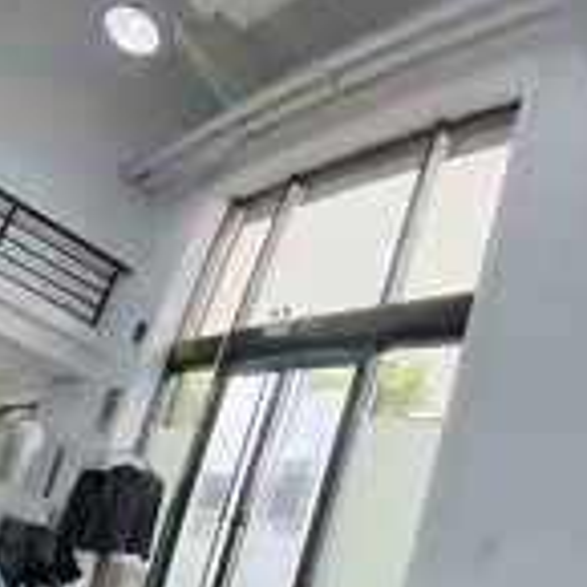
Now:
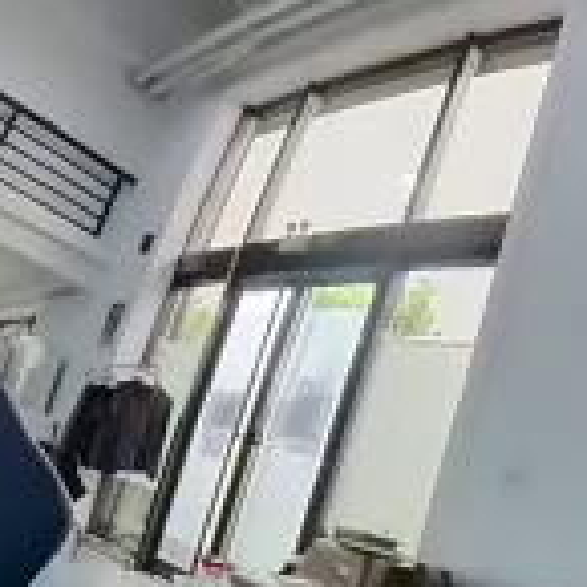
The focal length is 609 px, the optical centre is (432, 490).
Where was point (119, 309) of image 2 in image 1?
[115, 395]
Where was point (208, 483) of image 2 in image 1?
[197, 563]
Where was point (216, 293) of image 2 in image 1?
[206, 378]
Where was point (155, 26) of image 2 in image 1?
[145, 122]
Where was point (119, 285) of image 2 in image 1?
[115, 372]
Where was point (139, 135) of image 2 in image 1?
[134, 228]
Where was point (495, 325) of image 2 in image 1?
[463, 402]
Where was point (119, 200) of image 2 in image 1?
[115, 290]
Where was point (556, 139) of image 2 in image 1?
[518, 217]
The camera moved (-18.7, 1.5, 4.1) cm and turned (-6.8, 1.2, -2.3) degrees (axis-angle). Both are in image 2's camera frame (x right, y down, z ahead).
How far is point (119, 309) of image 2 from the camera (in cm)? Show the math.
Same point in image 1: (115, 395)
Lens distortion: too large to triangulate
Depth ≈ 457.2 cm
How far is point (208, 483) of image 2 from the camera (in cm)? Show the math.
Same point in image 1: (197, 563)
Lens distortion: too large to triangulate
Depth ≈ 412.2 cm
